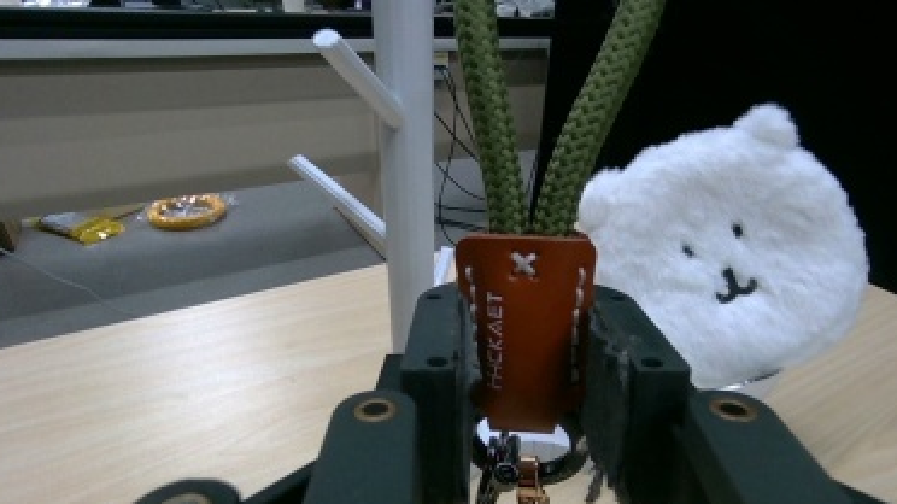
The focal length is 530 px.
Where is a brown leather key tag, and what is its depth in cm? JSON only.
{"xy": [524, 271], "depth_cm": 9.6}
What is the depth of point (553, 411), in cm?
10.3
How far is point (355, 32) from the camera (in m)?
1.431
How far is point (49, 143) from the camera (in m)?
1.238
